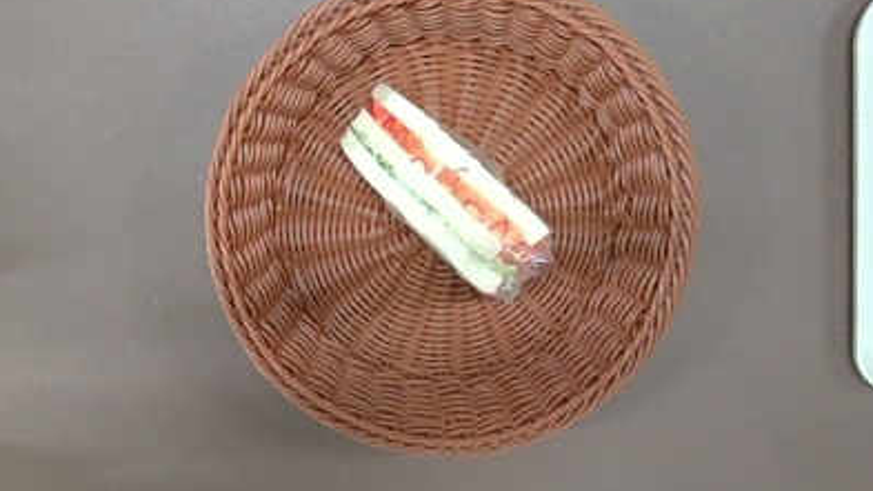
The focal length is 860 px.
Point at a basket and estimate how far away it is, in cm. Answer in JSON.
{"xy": [343, 307], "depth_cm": 57.5}
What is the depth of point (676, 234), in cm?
50.9
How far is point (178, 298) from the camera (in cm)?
58.8
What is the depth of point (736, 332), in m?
0.584
